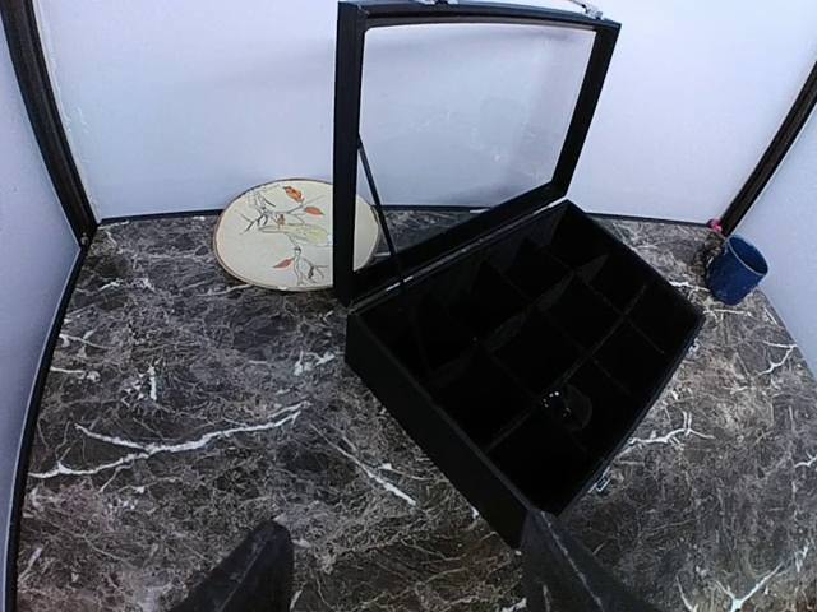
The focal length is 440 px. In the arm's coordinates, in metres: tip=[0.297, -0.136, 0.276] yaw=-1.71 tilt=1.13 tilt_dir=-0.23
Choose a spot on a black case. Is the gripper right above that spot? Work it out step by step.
Black case: at (517, 338)
Going straight down, the gripper lands at: (347, 594)
Error right in the image ≈ 0.167 m
Error up in the image ≈ 0.252 m
Image right, in the arm's axes = (cos(yaw), sin(yaw)) = (cos(-1.71), sin(-1.71)) = (-0.139, -0.990)
Image up, in the arm's axes = (-sin(yaw), cos(yaw)) = (0.990, -0.139)
Move = error right * image right + error up * image up = 0.167 * (-0.139, -0.990) + 0.252 * (0.990, -0.139) = (0.226, -0.200) m
Target = tip + move = (0.297, -0.136) + (0.226, -0.200) = (0.523, -0.336) m
Distance to move = sqrt(0.226^2 + (-0.200)^2) = 0.302 m
Lined up (within 0.02 m)? 0.302 >= 0.02, so no
